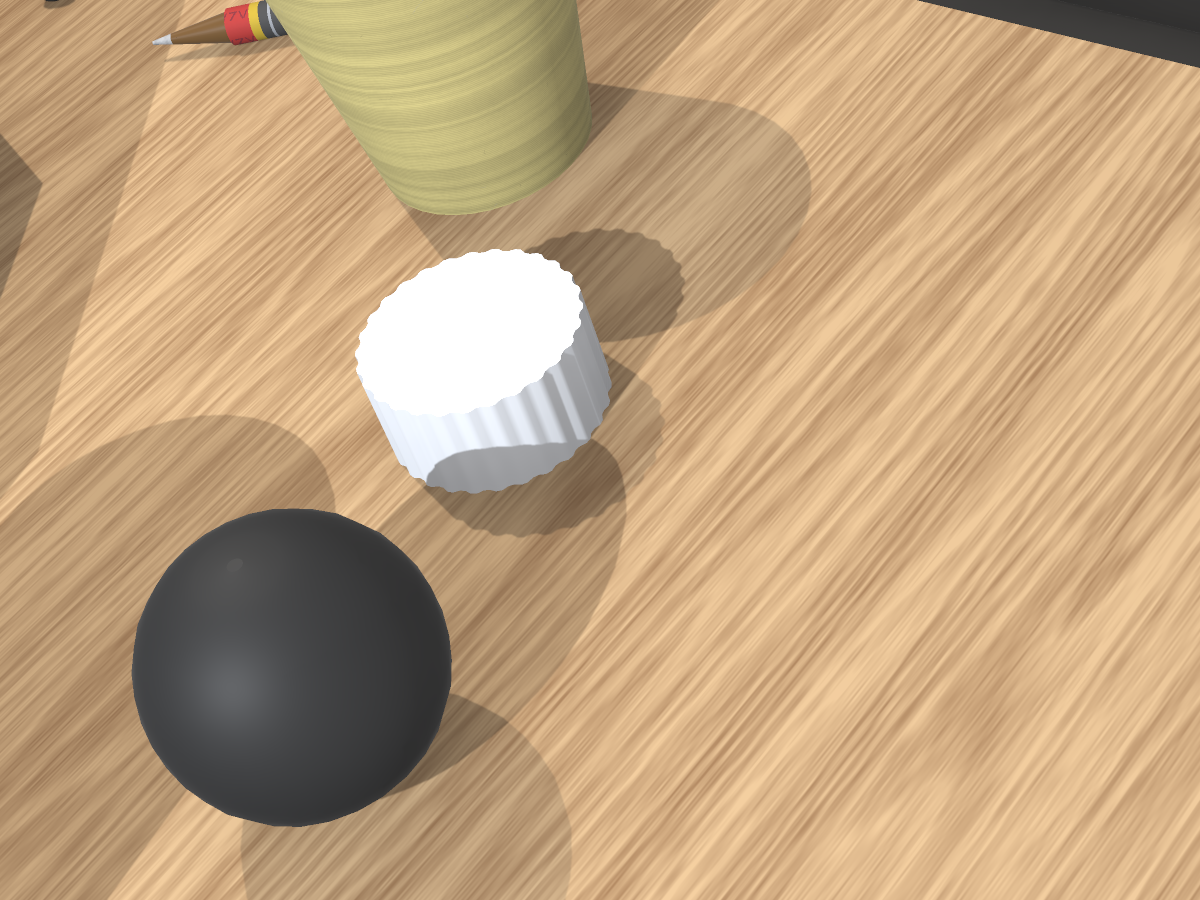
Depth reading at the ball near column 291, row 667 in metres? The distance from the camera to the ball near column 291, row 667 comes out to 0.363 m.
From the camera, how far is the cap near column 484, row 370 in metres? The cap near column 484, row 370 is at a depth of 0.441 m.
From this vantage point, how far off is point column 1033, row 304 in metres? Looking through the camera, point column 1033, row 304 is about 0.447 m away.
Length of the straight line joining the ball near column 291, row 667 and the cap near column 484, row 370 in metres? The vector from the ball near column 291, row 667 to the cap near column 484, row 370 has a length of 0.097 m.
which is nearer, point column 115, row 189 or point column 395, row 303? In this photo, of point column 115, row 189 and point column 395, row 303, the one closer to the camera is point column 395, row 303.
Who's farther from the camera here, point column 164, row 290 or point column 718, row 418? Of the pair point column 164, row 290 and point column 718, row 418, the one farther out is point column 164, row 290.
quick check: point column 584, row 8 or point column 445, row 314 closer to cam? Of point column 584, row 8 and point column 445, row 314, the camera is closer to point column 445, row 314.
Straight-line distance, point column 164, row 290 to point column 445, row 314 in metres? Between point column 164, row 290 and point column 445, row 314, the distance is 0.102 m.
